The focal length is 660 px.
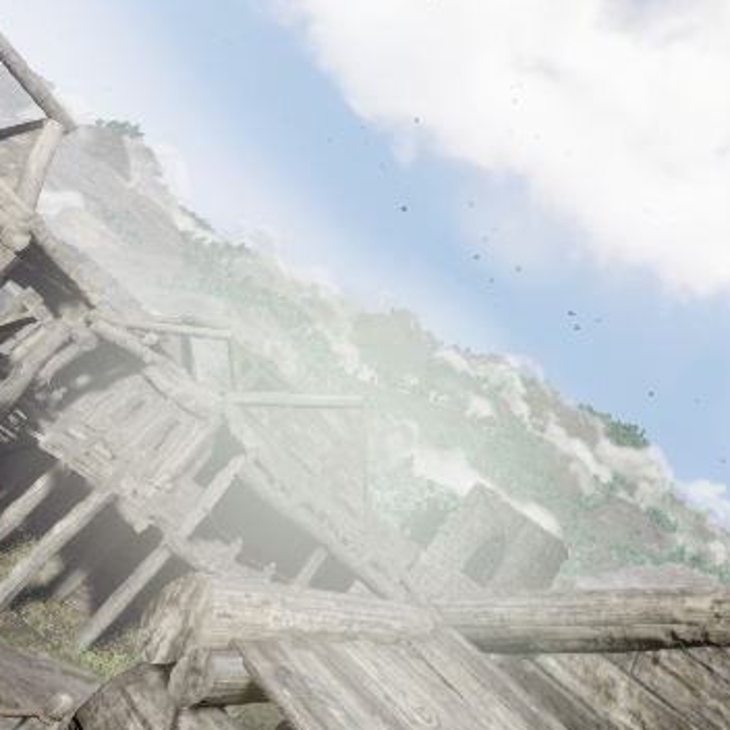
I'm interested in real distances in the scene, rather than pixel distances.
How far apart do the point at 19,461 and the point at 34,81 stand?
37.3ft

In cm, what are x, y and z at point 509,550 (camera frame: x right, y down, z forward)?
(778, 945, 3510)

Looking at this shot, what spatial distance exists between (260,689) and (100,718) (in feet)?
2.36

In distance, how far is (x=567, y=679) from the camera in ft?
16.8

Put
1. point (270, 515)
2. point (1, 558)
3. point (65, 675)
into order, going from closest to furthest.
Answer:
point (65, 675) → point (1, 558) → point (270, 515)

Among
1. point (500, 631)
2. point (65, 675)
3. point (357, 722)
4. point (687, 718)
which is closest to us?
point (357, 722)

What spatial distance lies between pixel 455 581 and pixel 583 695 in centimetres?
3179

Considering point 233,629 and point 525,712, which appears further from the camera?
point 525,712

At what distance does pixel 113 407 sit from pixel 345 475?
7.74 m

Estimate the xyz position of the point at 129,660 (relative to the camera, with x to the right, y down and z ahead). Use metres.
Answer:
(-5.44, 7.04, 18.60)

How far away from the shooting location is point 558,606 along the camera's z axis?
17.2 feet

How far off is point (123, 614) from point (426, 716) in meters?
17.6

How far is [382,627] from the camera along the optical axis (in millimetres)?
4875

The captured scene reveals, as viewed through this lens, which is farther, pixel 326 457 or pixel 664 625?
pixel 326 457

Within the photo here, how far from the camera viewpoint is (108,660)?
1768 centimetres

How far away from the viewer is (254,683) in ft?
12.3

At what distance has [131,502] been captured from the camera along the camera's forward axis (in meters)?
17.2

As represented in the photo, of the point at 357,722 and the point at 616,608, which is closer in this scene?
the point at 357,722

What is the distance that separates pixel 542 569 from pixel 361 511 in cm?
1356

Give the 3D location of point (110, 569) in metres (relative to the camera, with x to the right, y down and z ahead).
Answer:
(-6.20, 5.04, 19.26)

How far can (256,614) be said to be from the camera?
396 cm

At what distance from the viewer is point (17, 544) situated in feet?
60.6

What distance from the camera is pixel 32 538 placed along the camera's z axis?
66.2ft
